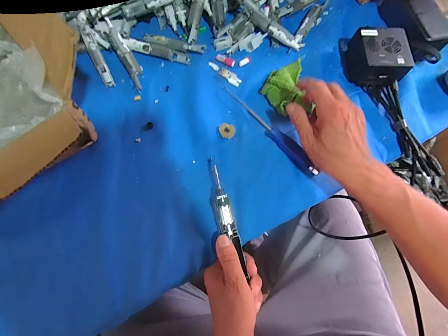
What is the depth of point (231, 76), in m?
0.411
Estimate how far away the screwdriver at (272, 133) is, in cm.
37.8
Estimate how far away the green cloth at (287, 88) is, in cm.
38.9
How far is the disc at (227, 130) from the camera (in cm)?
37.8
